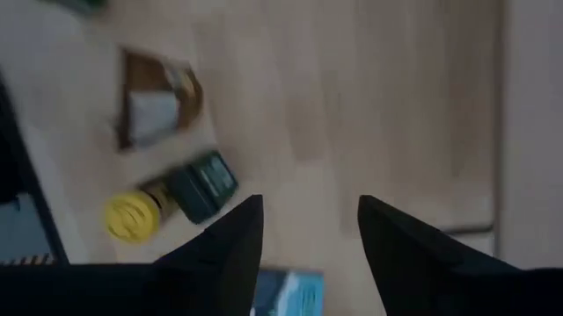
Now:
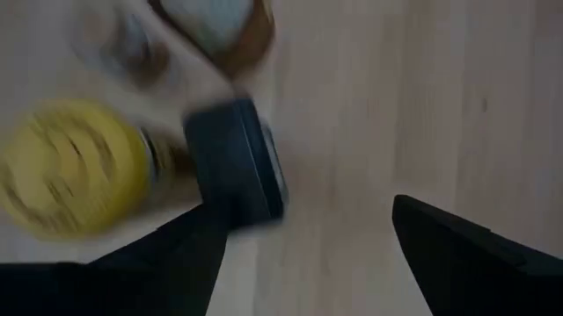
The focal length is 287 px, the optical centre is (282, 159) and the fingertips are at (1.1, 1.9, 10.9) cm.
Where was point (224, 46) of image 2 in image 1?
[173, 125]
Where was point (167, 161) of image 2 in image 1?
[163, 200]
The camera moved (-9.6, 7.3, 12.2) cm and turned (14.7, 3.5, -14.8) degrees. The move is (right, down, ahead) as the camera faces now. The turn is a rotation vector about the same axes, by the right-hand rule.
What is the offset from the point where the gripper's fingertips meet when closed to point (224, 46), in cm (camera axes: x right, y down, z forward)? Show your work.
In image 1: (173, 125)
Lens distortion: small
With the camera's turn undone = (173, 125) rotated by (-14.7, -3.5, 14.8) degrees = (157, 169)
Parallax in y = 169 - 46 = 123 px
Pixels from centre = 169 - 159 = 10 px
Depth = (focal length · move down - pixels from centre · move ahead) / parallax = (287 · 7.3 - 10 · 12.2) / 123 = (2095.1 - 122) / 123 = 1973.1 / 123 = 16.0 cm
Right of the camera = (x - centre x) · depth / focal length = (224 - 282) · 16.0 / 287 = -3.2 cm
Down from the camera = (y - centre y) · depth / focal length = (46 - 159) · 16.0 / 287 = -6.3 cm
Offset = (right, down, depth) - fingertips = (-3.2, -6.3, 16.0) - (1.1, 1.9, 10.9) = (-4.3, -8.2, 5.1) cm
Would the fingertips close on that exact spot? no
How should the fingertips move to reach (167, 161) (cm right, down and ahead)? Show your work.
In image 1: (163, 200)
Lens distortion: small
With the camera's turn undone = (163, 200) rotated by (-14.7, -3.5, 14.8) degrees = (117, 243)
Parallax in y = 243 - 161 = 82 px
Pixels from centre = 243 - 159 = 84 px
Depth = (focal length · move down - pixels from centre · move ahead) / parallax = (287 · 7.3 - 84 · 12.2) / 82 = (2095.1 - 1024.8) / 82 = 1070.3 / 82 = 13.1 cm
Right of the camera = (x - centre x) · depth / focal length = (167 - 282) · 13.1 / 287 = -5.2 cm
Down from the camera = (y - centre y) · depth / focal length = (161 - 159) · 13.1 / 287 = 0.1 cm
Offset = (right, down, depth) - fingertips = (-5.2, 0.1, 13.1) - (1.1, 1.9, 10.9) = (-6.3, -1.8, 2.2) cm
Would the fingertips close on that exact spot? no
